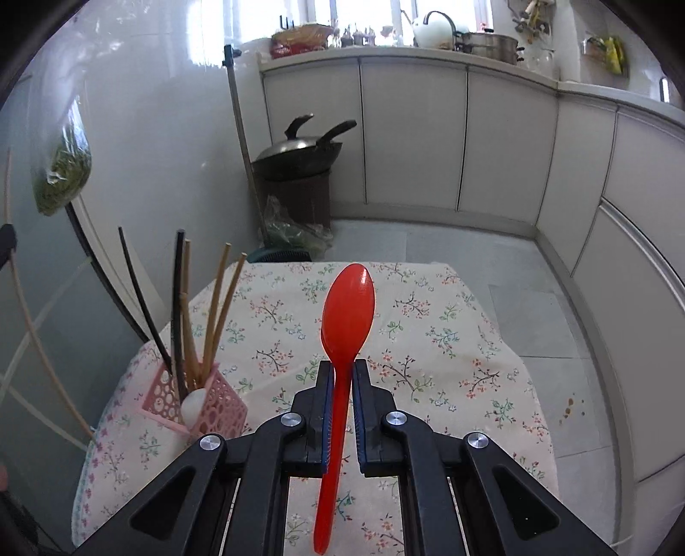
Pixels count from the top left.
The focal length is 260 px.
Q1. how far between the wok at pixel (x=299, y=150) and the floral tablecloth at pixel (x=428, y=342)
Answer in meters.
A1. 0.669 meters

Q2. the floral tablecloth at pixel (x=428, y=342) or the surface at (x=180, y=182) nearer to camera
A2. the floral tablecloth at pixel (x=428, y=342)

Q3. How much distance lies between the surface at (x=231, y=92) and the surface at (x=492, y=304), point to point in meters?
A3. 0.978 meters

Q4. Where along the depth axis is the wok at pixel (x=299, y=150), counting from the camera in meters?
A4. 0.692 meters

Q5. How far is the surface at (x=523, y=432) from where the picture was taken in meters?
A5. 0.229 meters

